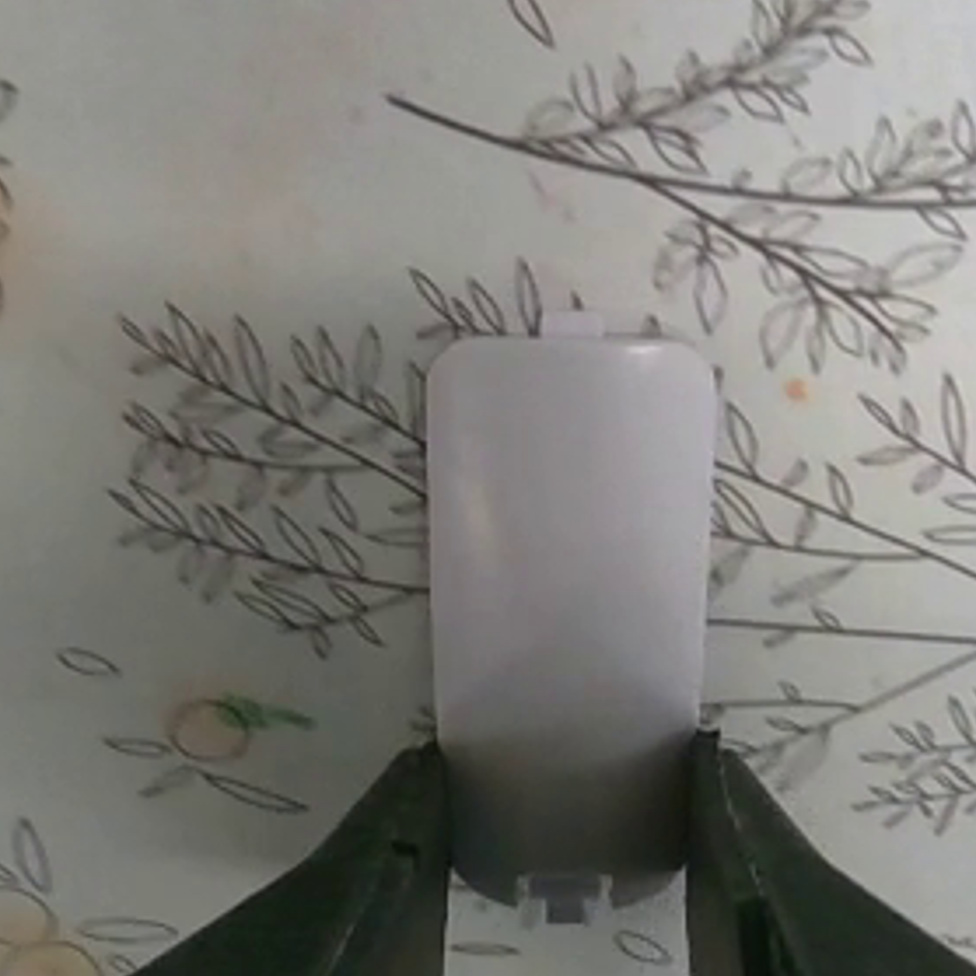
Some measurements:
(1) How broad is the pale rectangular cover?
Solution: 0.027 m or so.
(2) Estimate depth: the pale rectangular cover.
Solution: Roughly 0.133 m from the viewpoint.
